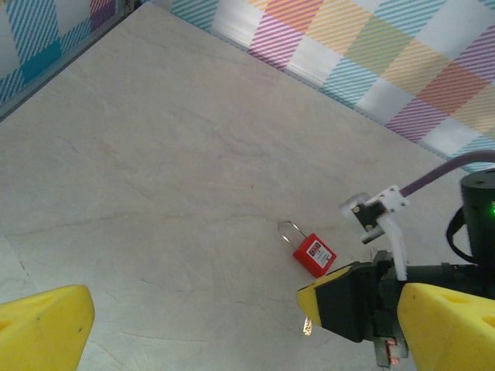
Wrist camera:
How deep is the red padlock at (313, 254) relative to the fingertips, in the gripper's pointing direction? About 24.9 centimeters
Which direction and how far sideways to align the fingertips with the red padlock at (313, 254)? Right by 9.2 centimeters
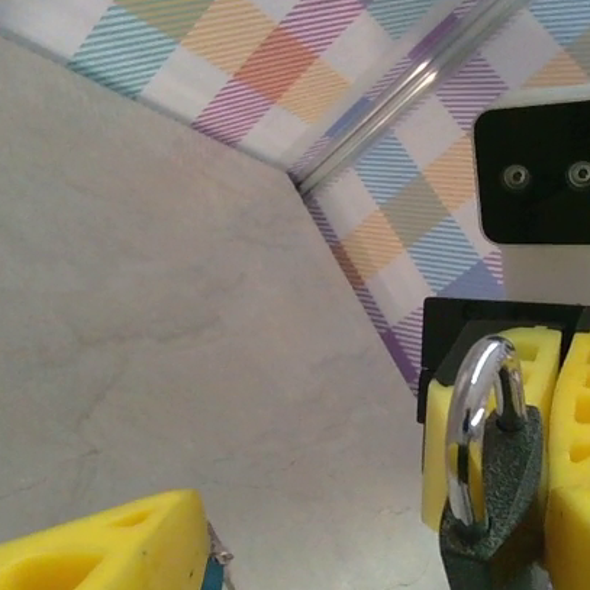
Which direction and how far sideways to align the fingertips with the black padlock at (492, 519)? Right by 1.8 centimeters
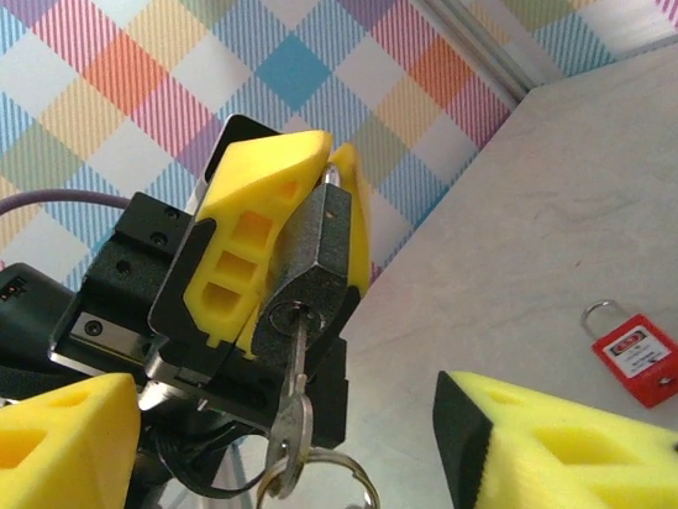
Which direction and how far sideways to align the fingertips with the red padlock at (639, 353)? Right by 22.0 centimeters
